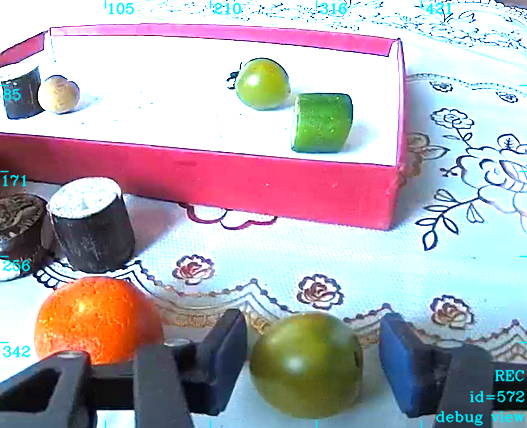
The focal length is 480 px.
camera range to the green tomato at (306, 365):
5.0 in.
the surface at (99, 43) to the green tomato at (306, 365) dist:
14.2 in.
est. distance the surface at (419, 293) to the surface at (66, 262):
5.9 in.
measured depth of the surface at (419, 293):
7.2 in.
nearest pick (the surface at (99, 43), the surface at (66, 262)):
The surface at (66, 262).
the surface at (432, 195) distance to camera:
9.2 in.
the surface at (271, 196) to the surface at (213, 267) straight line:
1.6 in.
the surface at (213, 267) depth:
7.8 in.
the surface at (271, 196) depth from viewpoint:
8.4 in.
